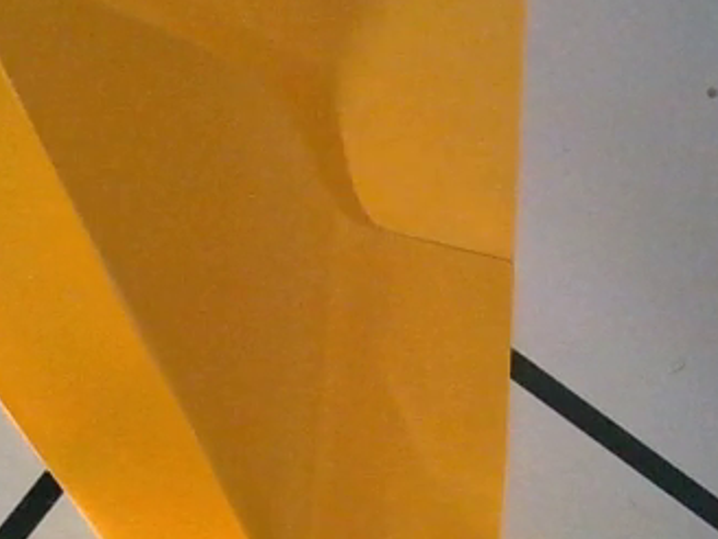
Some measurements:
Please report the distance between the lens and the spot at pixel (469, 104). No need to be exact.
Approximately 14cm.
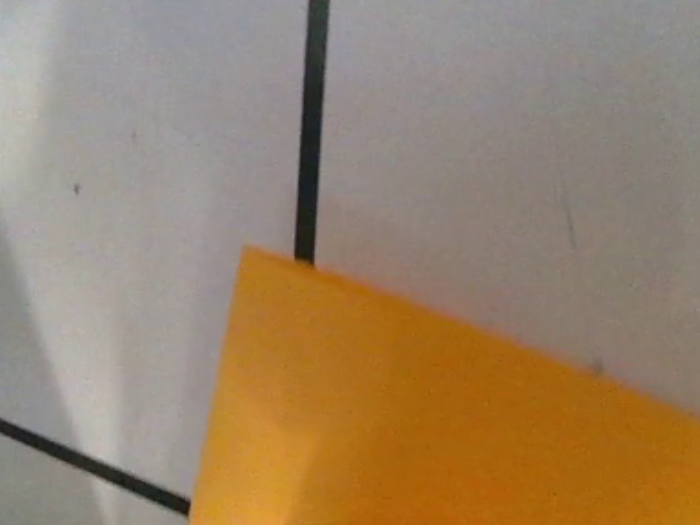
Please report the distance between the lens and the spot at pixel (142, 79). No need to be exact.
Approximately 13cm.
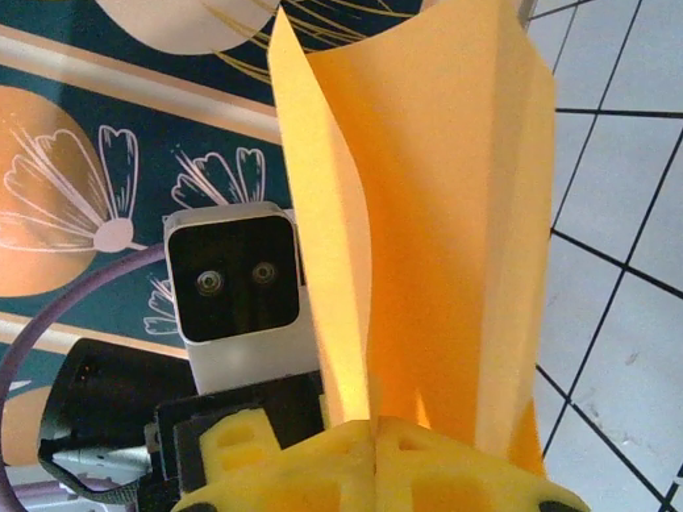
Please report the distance between the lens and the spot at pixel (111, 244). No need to be exact.
Approximately 67cm.
